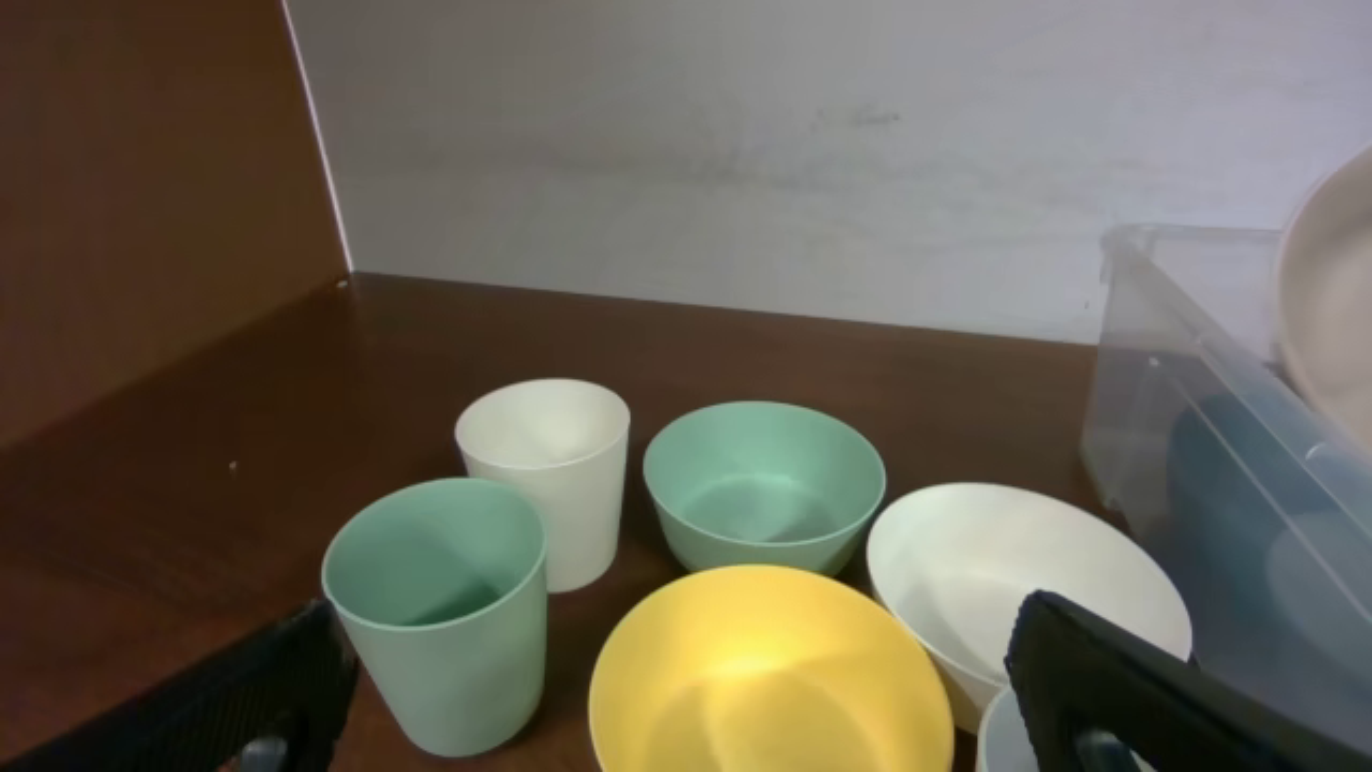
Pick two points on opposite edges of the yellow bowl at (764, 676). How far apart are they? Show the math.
Real span ≈ 11.9 cm
Edges: (594, 669), (933, 669)
Span in the image = 933 - 594 = 339 px
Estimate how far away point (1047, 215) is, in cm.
54.0
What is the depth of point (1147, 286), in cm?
32.8
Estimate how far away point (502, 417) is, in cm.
33.9
